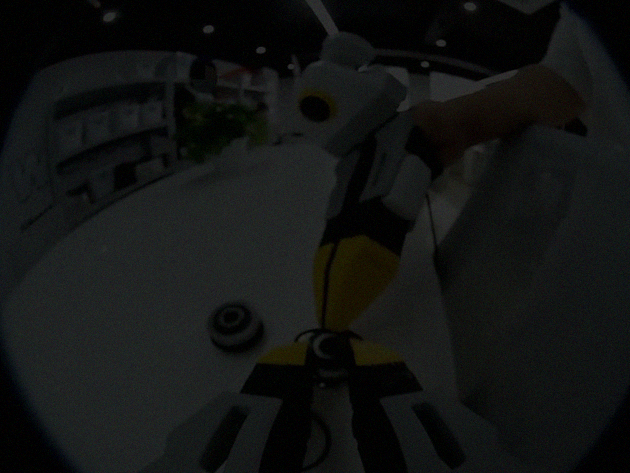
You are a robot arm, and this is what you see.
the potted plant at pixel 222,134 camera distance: 24.5 in
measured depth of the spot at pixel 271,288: 7.9 in
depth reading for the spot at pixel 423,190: 3.9 in
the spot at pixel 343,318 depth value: 4.0 in
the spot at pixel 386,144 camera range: 4.5 in
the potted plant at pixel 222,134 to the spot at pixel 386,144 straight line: 26.9 in
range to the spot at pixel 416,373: 4.4 in
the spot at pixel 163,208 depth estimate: 18.8 in
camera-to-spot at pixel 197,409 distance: 3.6 in
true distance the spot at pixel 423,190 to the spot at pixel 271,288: 6.2 in
